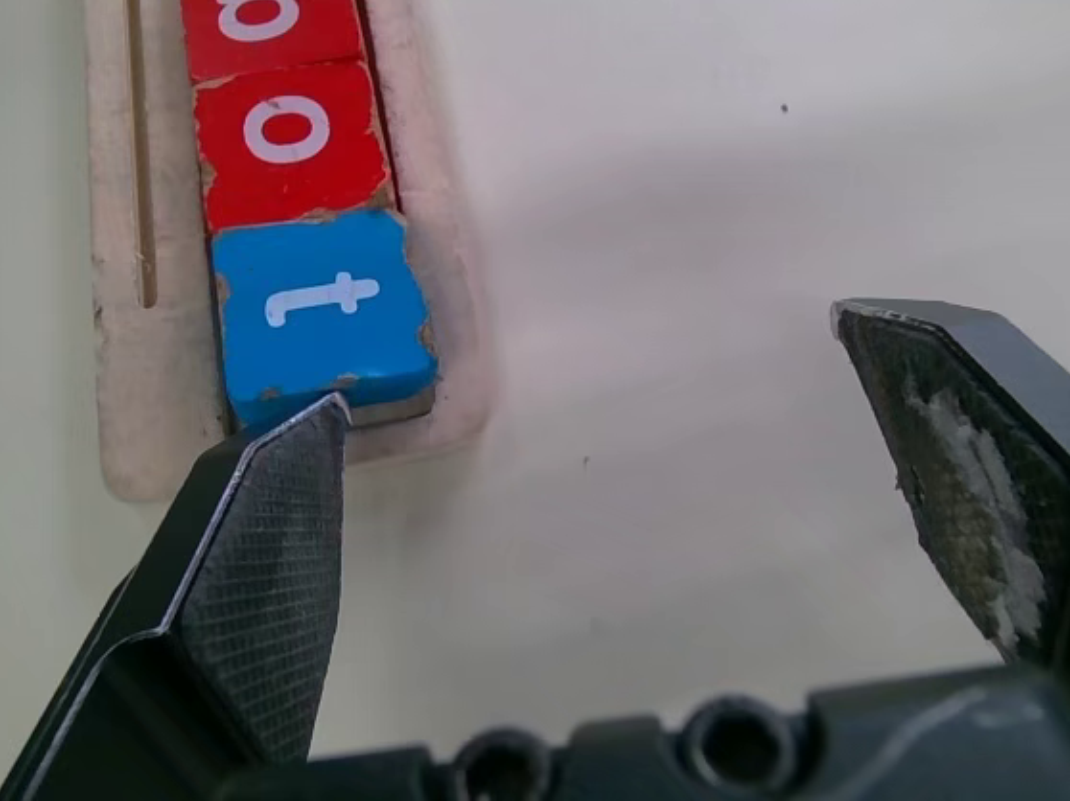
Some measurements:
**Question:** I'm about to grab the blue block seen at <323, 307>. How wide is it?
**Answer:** ~3.0cm

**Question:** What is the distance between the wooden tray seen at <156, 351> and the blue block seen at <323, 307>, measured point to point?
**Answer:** ~2.5cm

